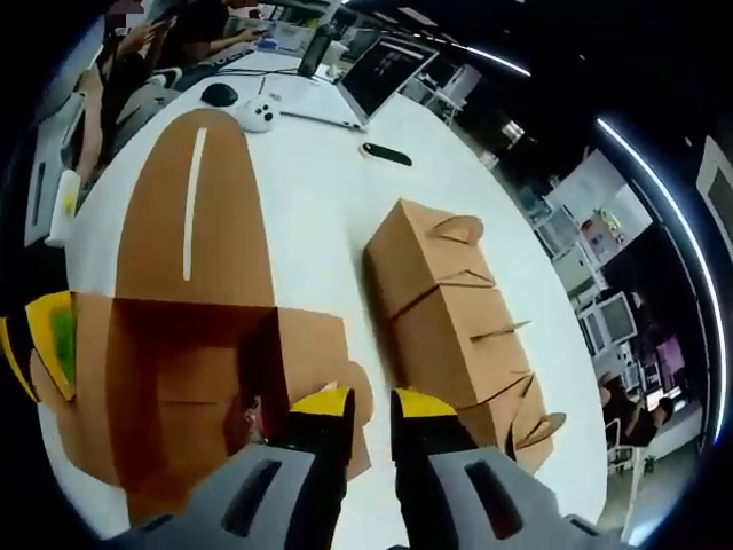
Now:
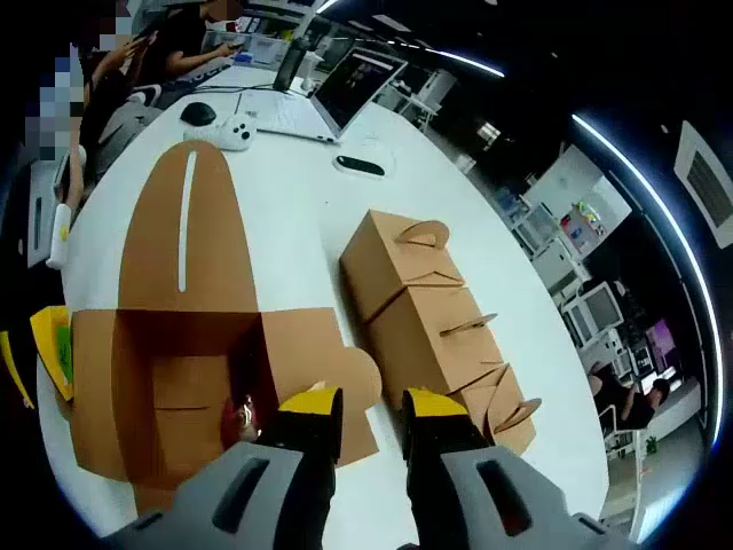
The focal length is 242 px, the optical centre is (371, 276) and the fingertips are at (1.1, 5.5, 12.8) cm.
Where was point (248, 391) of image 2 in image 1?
[258, 392]
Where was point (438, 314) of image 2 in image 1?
[469, 317]
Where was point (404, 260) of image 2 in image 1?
[437, 256]
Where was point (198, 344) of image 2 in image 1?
[206, 338]
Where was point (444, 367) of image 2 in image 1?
[473, 375]
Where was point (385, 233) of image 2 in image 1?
[417, 225]
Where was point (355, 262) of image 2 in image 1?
[382, 255]
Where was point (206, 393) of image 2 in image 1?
[213, 391]
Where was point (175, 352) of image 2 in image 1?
[181, 346]
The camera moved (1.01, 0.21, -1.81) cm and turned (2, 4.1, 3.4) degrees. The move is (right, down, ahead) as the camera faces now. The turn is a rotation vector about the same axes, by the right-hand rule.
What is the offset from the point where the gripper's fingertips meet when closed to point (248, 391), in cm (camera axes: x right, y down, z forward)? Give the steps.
Match in image 1: (258, 392)
Lens distortion: large, but it mostly cancels out here
With the camera's turn undone = (258, 392) rotated by (-2, -4.1, -3.4) degrees = (242, 415)
Parallax in y = 415 − 391 = 24 px
Pixels from centre = 415 − 276 = 139 px
Depth = (focal length × move down − pixels from centre × move ahead) / parallax = (242 × 0.21 − 139 × (-1.81)) / 24 = (50.82 − (-251.59)) / 24 = 302.41 / 24 = 12.6 cm
Right of the camera ≈ -7.8 cm
Down from the camera ≈ 7.3 cm
Offset = (right, down, depth) − fingertips = (-7.8, 7.3, 12.6) − (1.1, 5.5, 12.8) = (-8.9, 1.8, -0.2) cm
Between the fingers? no
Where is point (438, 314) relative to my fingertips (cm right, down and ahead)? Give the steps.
Match in image 1: (469, 317)
Lens distortion: too large to triangulate
Depth by eye ≈ 20.0 cm
Right of the camera ≈ 5.7 cm
Down from the camera ≈ 3.2 cm
Offset = (right, down, depth) − fingertips = (5.7, 3.2, 20.0) − (1.1, 5.5, 12.8) = (4.6, -2.3, 7.2) cm
Between the fingers? no
